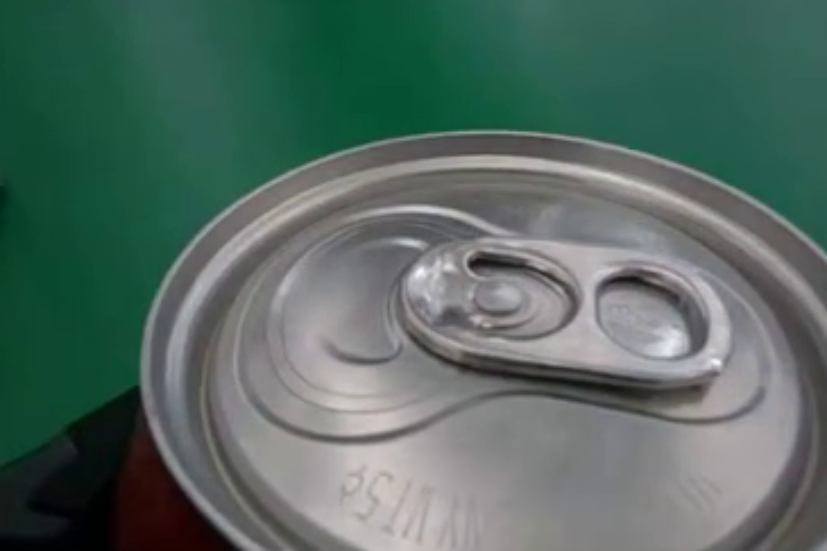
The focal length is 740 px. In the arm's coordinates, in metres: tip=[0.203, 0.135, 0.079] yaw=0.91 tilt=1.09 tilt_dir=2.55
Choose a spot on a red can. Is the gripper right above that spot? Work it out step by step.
Red can: at (513, 393)
Going straight down, the gripper lands at: (454, 359)
Offset right in the picture ≈ 0.005 m
Offset up in the picture ≈ -0.026 m
Picture right, in the arm's axes = (cos(yaw), sin(yaw)) = (cos(0.91), sin(0.91)) = (0.614, 0.790)
Picture up, in the arm's axes = (-sin(yaw), cos(yaw)) = (-0.790, 0.614)
Move = offset right * picture right + offset up * picture up = 0.005 * (0.614, 0.790) + (-0.026) * (-0.790, 0.614) = (0.024, -0.012) m
Target = tip + move = (0.203, 0.135) + (0.024, -0.012) = (0.227, 0.123) m
Length of the move = sqrt(0.024^2 + (-0.012)^2) = 0.027 m
Lined up (within 0.02 m)? 0.027 >= 0.02, so no
